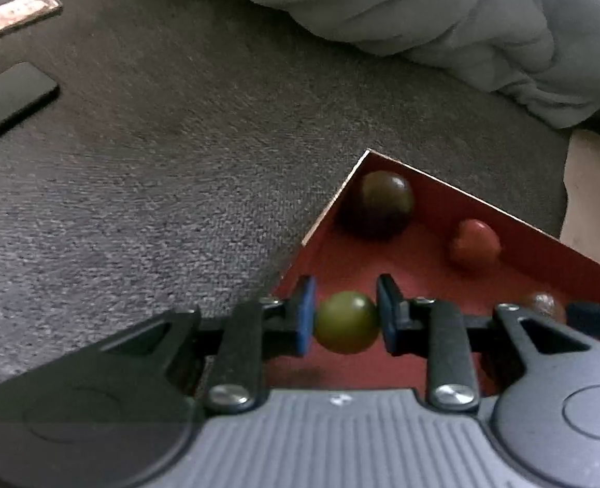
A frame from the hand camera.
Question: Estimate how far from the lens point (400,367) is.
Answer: 17.2 centimeters

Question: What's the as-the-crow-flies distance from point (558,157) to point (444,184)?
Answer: 21.2 centimeters

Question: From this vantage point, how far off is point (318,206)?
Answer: 22.0 centimeters

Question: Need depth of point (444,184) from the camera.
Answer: 20.5 centimeters

